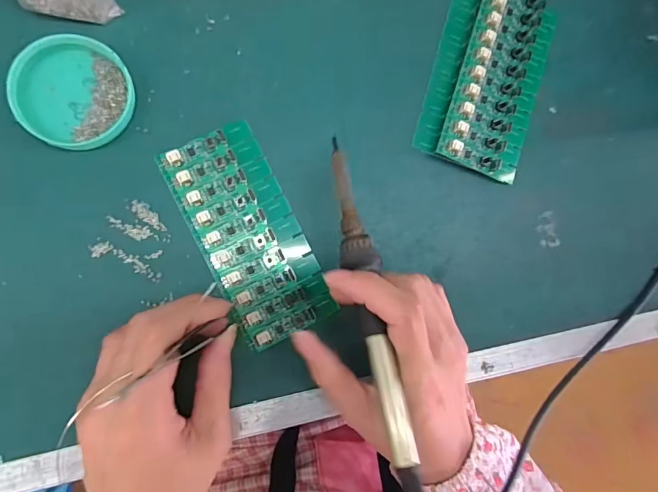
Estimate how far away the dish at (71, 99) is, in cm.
26.4
